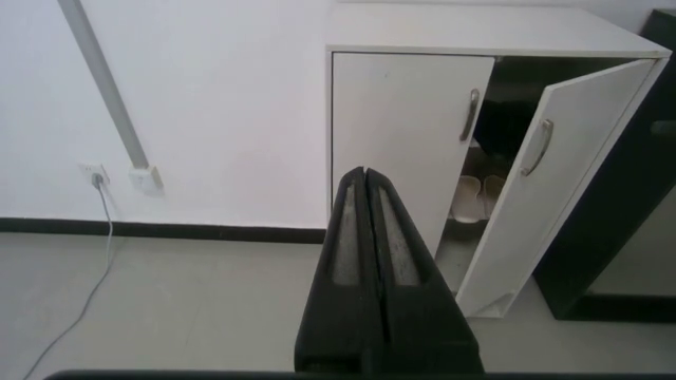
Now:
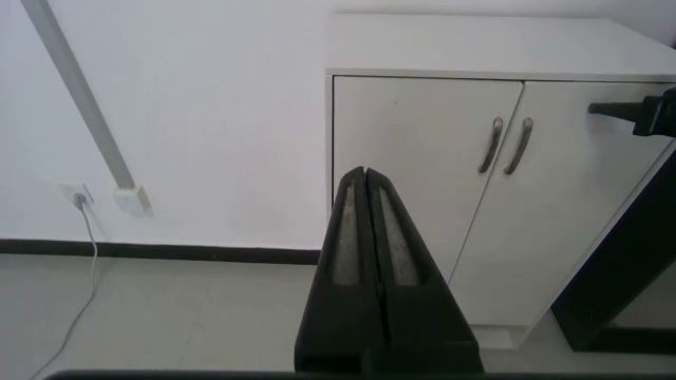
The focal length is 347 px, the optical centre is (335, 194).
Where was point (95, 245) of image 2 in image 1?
[111, 224]
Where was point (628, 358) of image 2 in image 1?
[606, 325]
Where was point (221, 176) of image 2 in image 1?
[229, 157]
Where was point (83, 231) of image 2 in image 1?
[100, 211]
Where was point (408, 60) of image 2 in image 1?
[396, 40]
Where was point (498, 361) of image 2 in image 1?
[486, 330]
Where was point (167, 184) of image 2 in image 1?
[179, 164]
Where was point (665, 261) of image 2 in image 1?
[629, 224]
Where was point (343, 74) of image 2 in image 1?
[342, 50]
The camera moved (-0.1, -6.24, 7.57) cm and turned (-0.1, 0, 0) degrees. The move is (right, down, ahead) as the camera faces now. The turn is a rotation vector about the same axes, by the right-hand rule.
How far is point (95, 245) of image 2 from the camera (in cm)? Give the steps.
Match in image 1: (111, 224)
Lens distortion: small
Corrected for the turn = (111, 224) rotated by (0.1, 0, 0) degrees = (111, 223)
Parallax in y = 223 - 245 = -22 px
Pixels from centre = 223 - 194 = 29 px
Depth = (focal length * move down - pixels from centre * move ahead) / parallax = (347 * (-6.24) - 29 * 7.57) / (-22) = (-2165.28 - 219.53) / (-22) = -2384.81 / (-22) = 108.4 cm
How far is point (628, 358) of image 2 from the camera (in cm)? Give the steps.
Match in image 1: (606, 325)
Lens distortion: small
Corrected for the turn = (606, 325) rotated by (0.1, 0, 0) degrees = (606, 324)
Parallax in y = 324 - 358 = -34 px
Pixels from centre = 324 - 194 = 130 px
Depth = (focal length * move down - pixels from centre * move ahead) / parallax = (347 * (-6.24) - 130 * 7.57) / (-34) = (-2165.28 - 984.1) / (-34) = -3149.38 / (-34) = 92.6 cm
